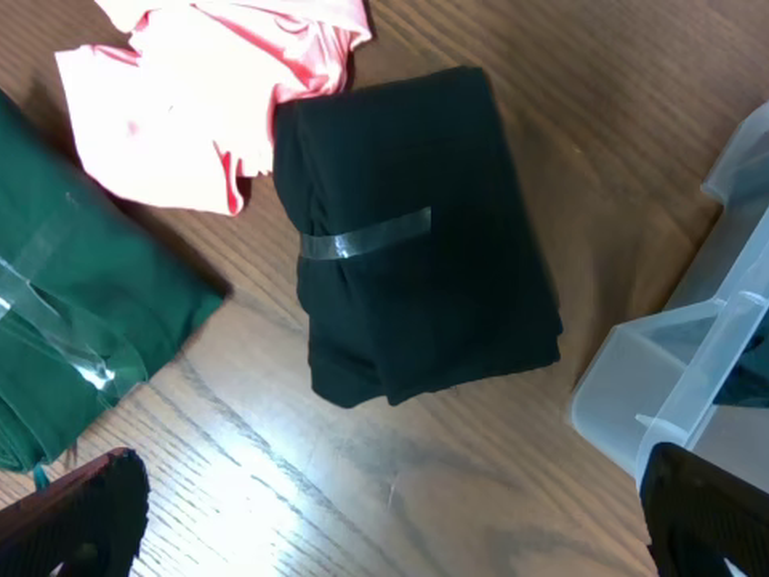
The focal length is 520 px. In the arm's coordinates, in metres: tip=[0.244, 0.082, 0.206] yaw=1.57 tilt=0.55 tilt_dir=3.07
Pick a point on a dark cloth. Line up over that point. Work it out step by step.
Dark cloth: at (431, 310)
Where the gripper would land: (366, 386)
Error right in the image ≈ 0.033 m
Error up in the image ≈ 0.039 m
Image right, in the arm's axes = (cos(yaw), sin(yaw)) = (cos(1.57), sin(1.57)) = (0.001, 1.000)
Image up, in the arm's axes = (-sin(yaw), cos(yaw)) = (-1.000, 0.001)
Move = error right · image right + error up · image up = 0.033 · (0.001, 1.000) + 0.039 · (-1.000, 0.001) = (-0.039, 0.033) m
Target = tip + move = (0.244, 0.082) + (-0.039, 0.033) = (0.205, 0.115) m
Length of the move = √((-0.039)² + 0.033²) = 0.051 m
Lined up to begin with (within 0.02 m)? 0.051 ≥ 0.02, so no
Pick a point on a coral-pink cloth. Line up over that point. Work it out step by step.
Coral-pink cloth: at (172, 103)
Where the gripper would land: (366, 386)
Error right in the image ≈ -0.112 m
Error up in the image ≈ 0.157 m
Image right, in the arm's axes = (cos(yaw), sin(yaw)) = (cos(1.57), sin(1.57)) = (0.001, 1.000)
Image up, in the arm's axes = (-sin(yaw), cos(yaw)) = (-1.000, 0.001)
Move = error right · image right + error up · image up = -0.112 · (0.001, 1.000) + 0.157 · (-1.000, 0.001) = (-0.157, -0.112) m
Target = tip + move = (0.244, 0.082) + (-0.157, -0.112) = (0.087, -0.030) m
Length of the move = √((-0.157)² + (-0.112)²) = 0.193 m
Lined up to begin with (within 0.02 m)? 0.193 ≥ 0.02, so no
